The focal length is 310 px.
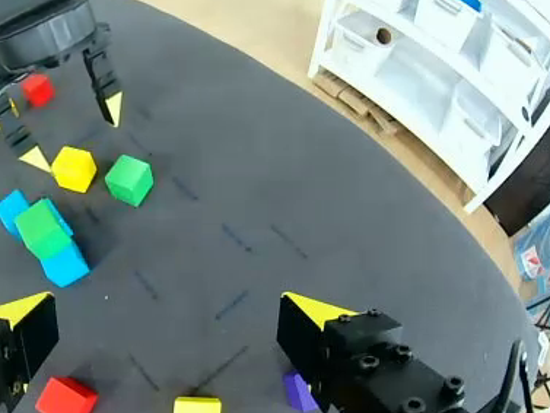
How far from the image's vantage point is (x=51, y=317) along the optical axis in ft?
0.276

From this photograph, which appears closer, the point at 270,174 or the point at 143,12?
the point at 270,174

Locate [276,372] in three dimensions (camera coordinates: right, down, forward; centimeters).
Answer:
(1.0, 12.8, 21.7)

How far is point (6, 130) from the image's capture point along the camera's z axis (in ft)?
0.563

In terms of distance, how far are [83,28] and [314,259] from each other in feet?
0.830

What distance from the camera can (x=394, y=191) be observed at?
333 millimetres

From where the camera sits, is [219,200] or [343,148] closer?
[219,200]

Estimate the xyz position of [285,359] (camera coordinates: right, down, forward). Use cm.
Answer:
(1.5, 11.9, 22.3)

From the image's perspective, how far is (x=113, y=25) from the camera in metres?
0.407

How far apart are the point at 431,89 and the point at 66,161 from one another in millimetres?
1852

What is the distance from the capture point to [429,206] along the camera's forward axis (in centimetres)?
33.6

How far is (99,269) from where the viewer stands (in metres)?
0.221

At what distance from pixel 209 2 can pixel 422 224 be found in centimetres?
237.3

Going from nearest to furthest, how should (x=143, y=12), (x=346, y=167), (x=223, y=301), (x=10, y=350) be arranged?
(x=10, y=350), (x=223, y=301), (x=346, y=167), (x=143, y=12)

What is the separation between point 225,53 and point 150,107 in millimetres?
152

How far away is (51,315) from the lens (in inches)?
3.31

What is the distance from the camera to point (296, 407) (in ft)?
0.625

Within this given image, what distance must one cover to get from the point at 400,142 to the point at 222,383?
5.110 feet

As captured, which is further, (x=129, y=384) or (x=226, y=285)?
(x=226, y=285)

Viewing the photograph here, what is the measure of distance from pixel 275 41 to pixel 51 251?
1.955 meters

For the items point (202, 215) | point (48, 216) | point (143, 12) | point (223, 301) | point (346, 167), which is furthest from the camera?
point (143, 12)

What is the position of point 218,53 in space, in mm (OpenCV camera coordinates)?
(-71, -219, 399)

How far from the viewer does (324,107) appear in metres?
0.377
